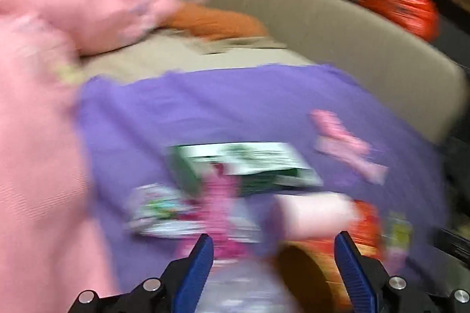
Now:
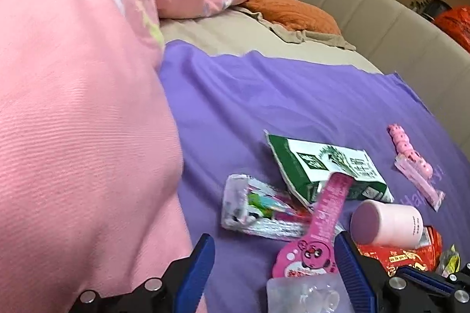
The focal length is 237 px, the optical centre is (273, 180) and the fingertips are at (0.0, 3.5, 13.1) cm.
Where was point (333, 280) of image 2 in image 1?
[243, 270]
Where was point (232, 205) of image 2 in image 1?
[133, 212]
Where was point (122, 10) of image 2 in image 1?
[32, 64]
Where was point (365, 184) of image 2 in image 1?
[280, 173]
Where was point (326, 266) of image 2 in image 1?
[231, 259]
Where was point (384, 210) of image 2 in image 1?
[303, 199]
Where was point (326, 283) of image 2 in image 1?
[236, 274]
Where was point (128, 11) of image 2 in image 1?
[39, 64]
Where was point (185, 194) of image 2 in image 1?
[98, 210]
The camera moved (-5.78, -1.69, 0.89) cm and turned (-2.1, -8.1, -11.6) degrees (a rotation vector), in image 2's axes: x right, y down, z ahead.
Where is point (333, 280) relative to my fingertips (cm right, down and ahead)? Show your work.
Same point in image 1: (243, 270)
Lens distortion: too large to triangulate
Depth by eye ≈ 15.6 cm
Right of the camera ≈ 4.3 cm
Down from the camera ≈ 7.2 cm
From the fingertips = (right, down, depth) - fingertips = (4.3, 7.2, 15.6) - (0.0, 3.5, 13.1) = (4.3, 3.7, 2.5) cm
Is that point where the fingertips would close? no
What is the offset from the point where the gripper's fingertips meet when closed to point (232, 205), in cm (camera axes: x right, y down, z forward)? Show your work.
Same point in image 1: (133, 212)
Lens distortion: too large to triangulate
Depth by eye ≈ 17.1 cm
Right of the camera = (x - centre x) * depth / focal length = (232 - 273) * 17.1 / 237 = -3.0 cm
Down from the camera = (y - centre y) * depth / focal length = (205 - 180) * 17.1 / 237 = 1.8 cm
From the fingertips = (right, down, depth) - fingertips = (-3.0, 1.8, 17.1) - (0.0, 3.5, 13.1) = (-3.0, -1.7, 4.0) cm
Is that point where the fingertips would close? no
